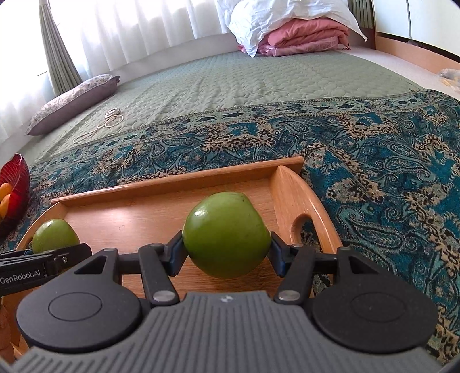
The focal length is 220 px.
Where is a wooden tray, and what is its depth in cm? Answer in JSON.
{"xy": [125, 218], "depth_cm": 23.2}
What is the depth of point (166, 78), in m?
0.987
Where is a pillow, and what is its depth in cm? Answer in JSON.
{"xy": [67, 105], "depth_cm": 92.1}
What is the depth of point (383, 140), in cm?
25.2
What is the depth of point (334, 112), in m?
0.348
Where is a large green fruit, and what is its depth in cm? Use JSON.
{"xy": [227, 238], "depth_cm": 10.8}
